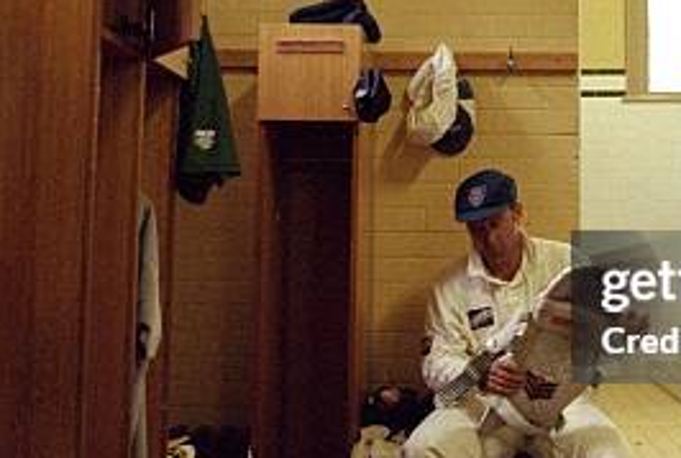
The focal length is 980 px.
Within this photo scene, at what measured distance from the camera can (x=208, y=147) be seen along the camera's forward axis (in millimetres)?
2798

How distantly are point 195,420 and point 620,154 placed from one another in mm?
2971

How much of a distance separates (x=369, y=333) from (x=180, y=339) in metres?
0.72

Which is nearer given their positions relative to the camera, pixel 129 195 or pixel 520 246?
pixel 129 195

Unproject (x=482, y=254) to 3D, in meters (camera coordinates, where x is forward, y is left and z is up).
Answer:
(3.30, -0.48, -0.08)

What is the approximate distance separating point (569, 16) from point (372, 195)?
1016mm

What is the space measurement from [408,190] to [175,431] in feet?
3.85

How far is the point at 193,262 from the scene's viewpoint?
381 centimetres

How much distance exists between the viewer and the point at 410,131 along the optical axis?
356 cm

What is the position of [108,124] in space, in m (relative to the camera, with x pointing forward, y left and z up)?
(2.26, 0.52, 0.24)

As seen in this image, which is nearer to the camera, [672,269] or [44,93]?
[44,93]

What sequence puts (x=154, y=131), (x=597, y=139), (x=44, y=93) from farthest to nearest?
1. (x=597, y=139)
2. (x=154, y=131)
3. (x=44, y=93)

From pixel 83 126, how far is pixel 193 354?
204 centimetres

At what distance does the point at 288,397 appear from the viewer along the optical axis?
3.72 meters

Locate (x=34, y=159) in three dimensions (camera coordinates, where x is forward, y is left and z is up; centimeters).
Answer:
(190, 57, 13)

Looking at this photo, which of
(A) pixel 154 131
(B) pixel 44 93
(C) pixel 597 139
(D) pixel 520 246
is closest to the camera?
(B) pixel 44 93

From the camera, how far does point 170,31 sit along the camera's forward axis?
7.60ft

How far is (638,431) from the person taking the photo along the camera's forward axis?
4.77m

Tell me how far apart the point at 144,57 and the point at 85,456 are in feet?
2.92

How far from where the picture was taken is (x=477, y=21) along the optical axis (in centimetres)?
368

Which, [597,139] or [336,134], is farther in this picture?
[597,139]

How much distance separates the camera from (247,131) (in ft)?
12.4

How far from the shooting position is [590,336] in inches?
110
